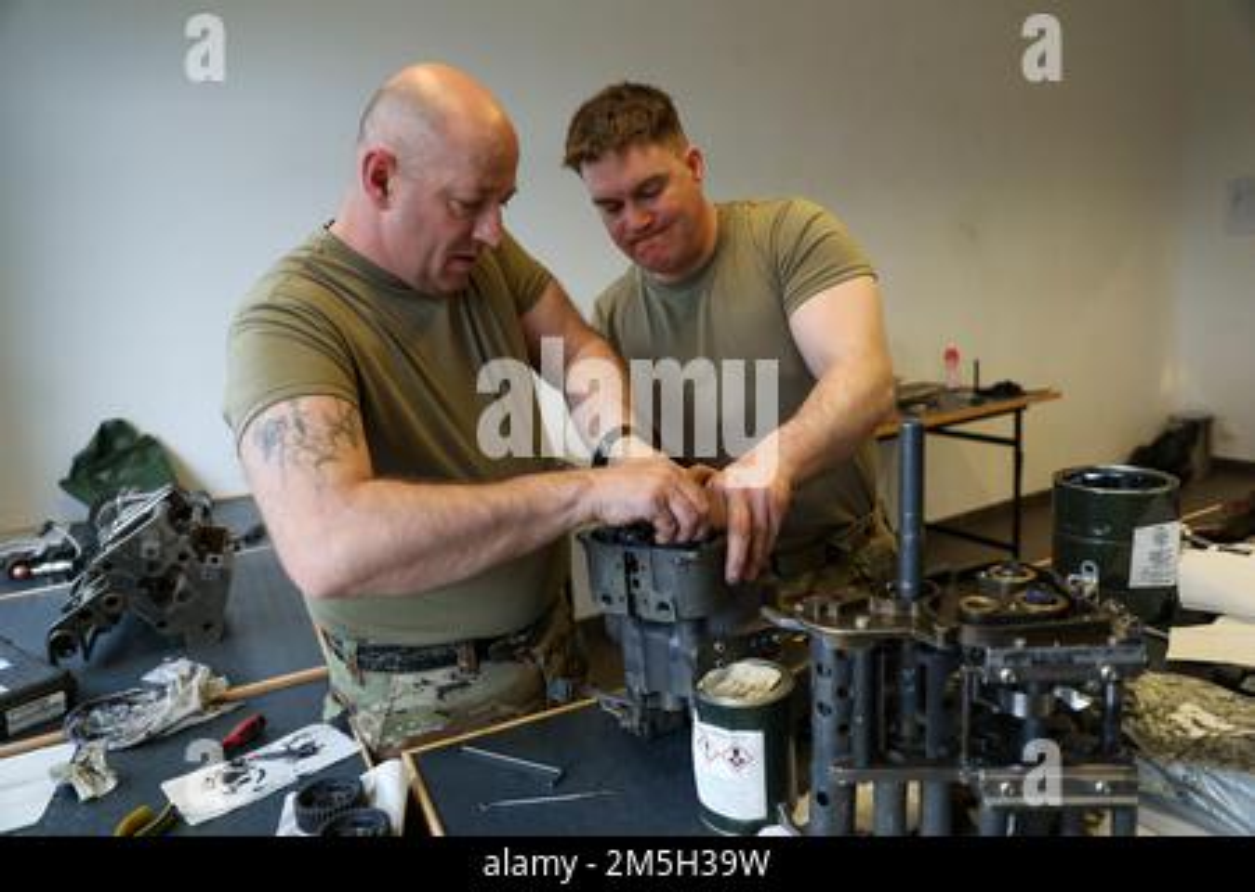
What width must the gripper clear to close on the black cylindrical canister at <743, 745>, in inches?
3.7 in.

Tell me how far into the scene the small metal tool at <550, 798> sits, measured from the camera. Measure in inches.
54.6 in.

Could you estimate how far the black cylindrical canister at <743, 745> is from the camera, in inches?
49.3 in.

